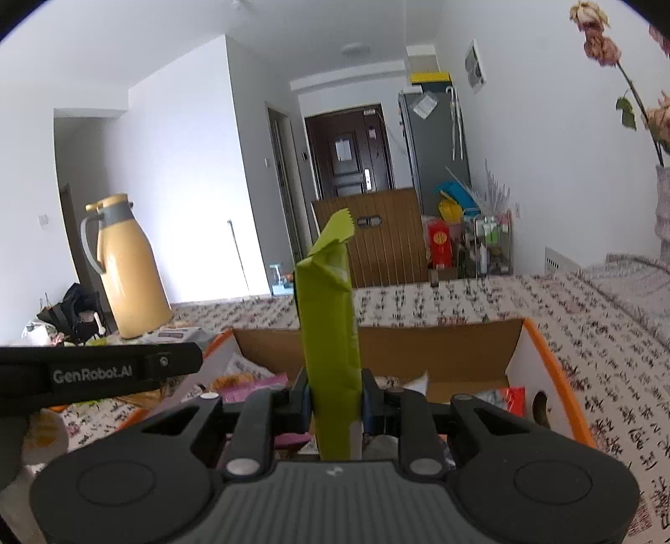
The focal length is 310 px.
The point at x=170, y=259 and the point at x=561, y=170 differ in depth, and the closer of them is the point at x=561, y=170.
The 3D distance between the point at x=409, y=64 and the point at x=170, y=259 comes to 11.4 ft.
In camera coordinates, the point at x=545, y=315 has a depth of 1.3 ft.
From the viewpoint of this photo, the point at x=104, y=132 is 8.1 ft away.
